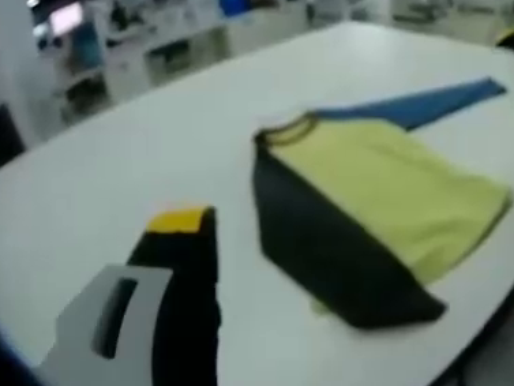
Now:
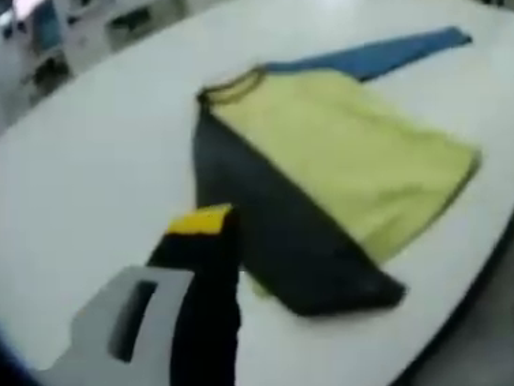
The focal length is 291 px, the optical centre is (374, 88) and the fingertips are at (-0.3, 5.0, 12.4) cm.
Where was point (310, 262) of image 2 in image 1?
[366, 283]
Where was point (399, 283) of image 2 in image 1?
[441, 302]
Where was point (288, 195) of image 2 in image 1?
[343, 227]
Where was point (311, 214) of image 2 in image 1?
[364, 243]
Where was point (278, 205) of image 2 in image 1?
[337, 236]
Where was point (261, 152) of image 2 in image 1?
[317, 189]
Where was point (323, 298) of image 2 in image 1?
[375, 313]
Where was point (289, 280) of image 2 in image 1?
[347, 299]
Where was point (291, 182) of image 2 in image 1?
[345, 216]
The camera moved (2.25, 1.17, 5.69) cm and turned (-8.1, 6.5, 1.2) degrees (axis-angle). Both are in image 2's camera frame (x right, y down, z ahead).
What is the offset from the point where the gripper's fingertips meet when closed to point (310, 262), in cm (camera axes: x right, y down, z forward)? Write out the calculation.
Match in image 1: (366, 283)
Lens distortion: too large to triangulate
Estimated depth ≈ 21.8 cm
Right of the camera ≈ -5.7 cm
Down from the camera ≈ 15.3 cm
Offset = (right, down, depth) - fingertips = (-5.7, 15.3, 21.8) - (-0.3, 5.0, 12.4) = (-5.4, 10.3, 9.4) cm
Between the fingers? no
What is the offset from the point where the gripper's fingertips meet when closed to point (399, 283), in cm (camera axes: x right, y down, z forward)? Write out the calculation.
Match in image 1: (441, 302)
Lens distortion: too large to triangulate
Estimated depth ≈ 22.0 cm
Right of the camera ≈ 2.3 cm
Down from the camera ≈ 17.7 cm
Offset = (right, down, depth) - fingertips = (2.3, 17.7, 22.0) - (-0.3, 5.0, 12.4) = (2.6, 12.7, 9.6) cm
Between the fingers? no
